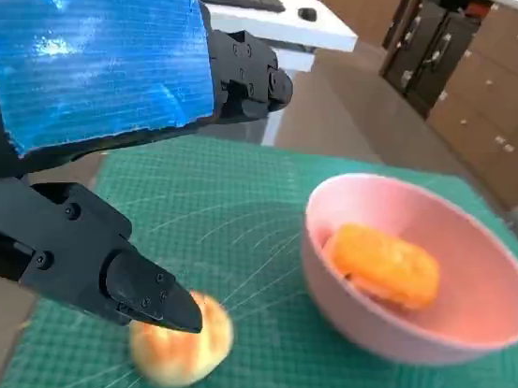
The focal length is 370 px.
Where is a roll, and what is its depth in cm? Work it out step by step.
Location: (185, 339)
Endpoints: (136, 366), (229, 318)
Apparent size = √((229 - 136)² + (366 - 318)²) = 105 px
Physical size ≈ 7.6 cm
Depth = focal length × physical size / apparent size = 370 × 7.6 / 105 = 26.8 cm
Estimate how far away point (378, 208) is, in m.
0.397
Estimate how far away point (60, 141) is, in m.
0.061
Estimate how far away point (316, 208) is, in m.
0.354
